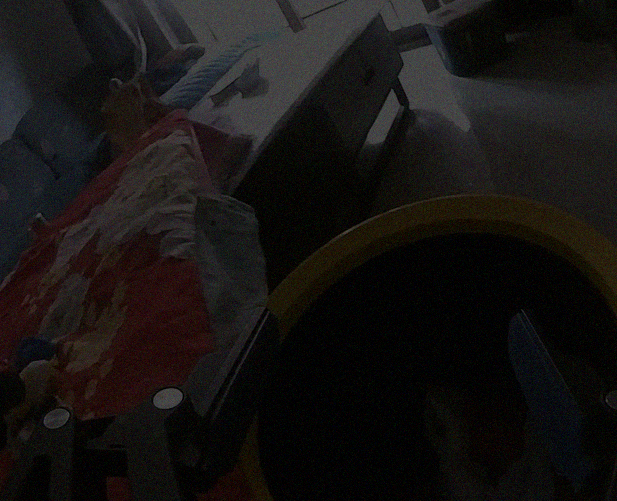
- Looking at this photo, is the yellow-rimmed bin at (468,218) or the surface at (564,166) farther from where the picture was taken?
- the surface at (564,166)
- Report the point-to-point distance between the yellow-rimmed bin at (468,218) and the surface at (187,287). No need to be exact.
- approximately 0.20 m
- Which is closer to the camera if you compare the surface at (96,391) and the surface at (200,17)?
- the surface at (96,391)
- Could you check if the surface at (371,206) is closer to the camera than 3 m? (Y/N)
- Y
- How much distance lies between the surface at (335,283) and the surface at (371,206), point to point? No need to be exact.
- approximately 0.91 m
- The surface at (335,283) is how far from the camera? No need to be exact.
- approximately 0.31 m
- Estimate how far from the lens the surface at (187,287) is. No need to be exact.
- approximately 0.29 m
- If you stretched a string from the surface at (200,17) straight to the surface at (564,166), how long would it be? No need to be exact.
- approximately 2.46 m
